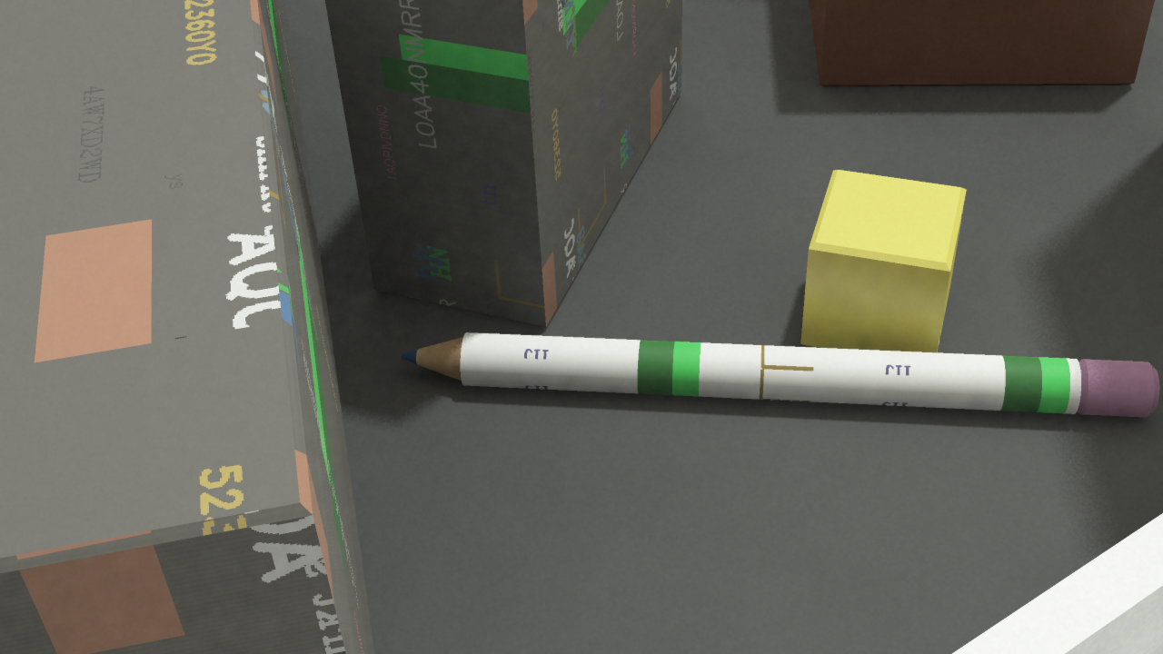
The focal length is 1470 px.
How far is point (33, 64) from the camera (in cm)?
16.6
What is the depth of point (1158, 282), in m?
0.239
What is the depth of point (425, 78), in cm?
21.1
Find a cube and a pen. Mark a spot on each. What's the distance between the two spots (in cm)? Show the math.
Cube: at (881, 263), depth ~ 21.5 cm
Pen: at (798, 373), depth ~ 21.6 cm
Gap in the image plane ~ 2.0 cm
Depth gap = 21.6 - 21.5 = 0.1 cm
Distance = sqrt(gap in the image plane**2 + depth gap**2) = sqrt(2.0**2 + 0.1**2) = 2.0 cm
